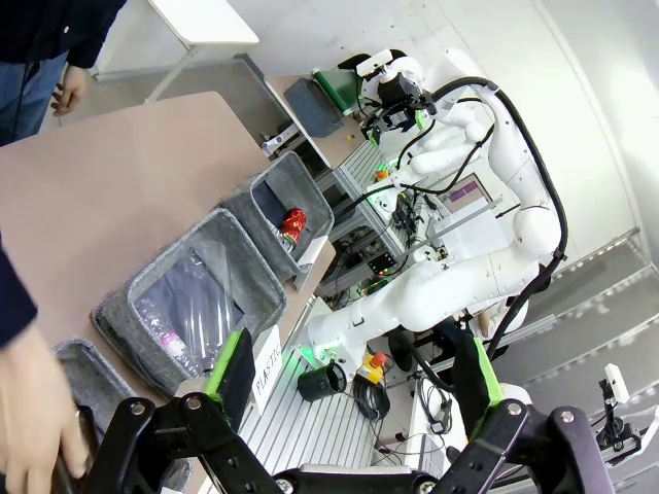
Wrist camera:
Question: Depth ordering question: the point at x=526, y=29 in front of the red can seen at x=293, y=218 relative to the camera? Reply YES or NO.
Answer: NO

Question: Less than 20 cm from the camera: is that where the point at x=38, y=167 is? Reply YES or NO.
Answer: NO

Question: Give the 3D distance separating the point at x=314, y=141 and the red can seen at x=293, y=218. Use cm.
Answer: 111.3 cm

